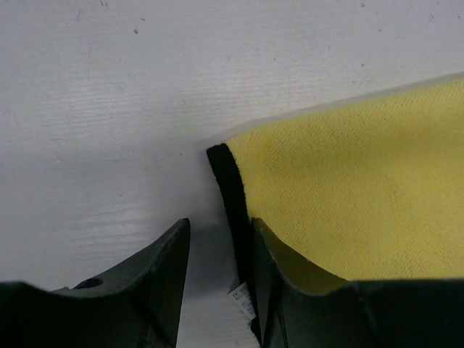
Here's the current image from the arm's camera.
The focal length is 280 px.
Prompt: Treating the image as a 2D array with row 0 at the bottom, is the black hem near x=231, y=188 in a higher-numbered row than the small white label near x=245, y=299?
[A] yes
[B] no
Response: [A]

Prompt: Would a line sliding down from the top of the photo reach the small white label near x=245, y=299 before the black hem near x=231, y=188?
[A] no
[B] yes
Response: [A]

